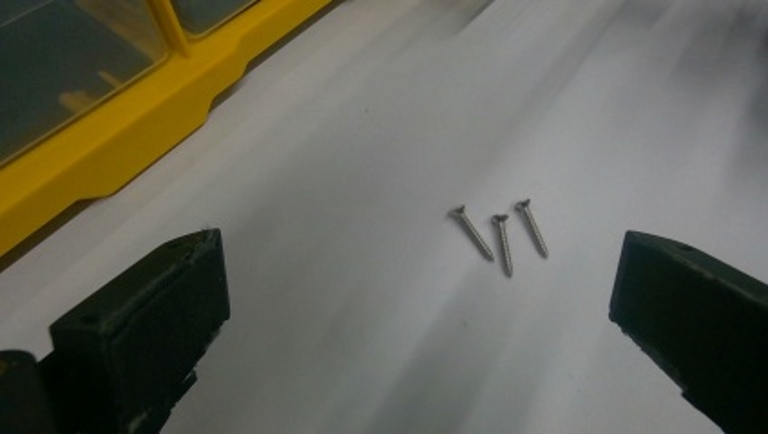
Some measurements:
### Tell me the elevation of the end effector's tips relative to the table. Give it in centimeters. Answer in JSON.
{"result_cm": 3.8}

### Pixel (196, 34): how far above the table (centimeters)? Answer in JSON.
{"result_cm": 3.0}

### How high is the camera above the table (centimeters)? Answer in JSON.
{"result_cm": 13.9}

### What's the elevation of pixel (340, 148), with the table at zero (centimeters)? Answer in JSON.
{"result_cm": 0.0}

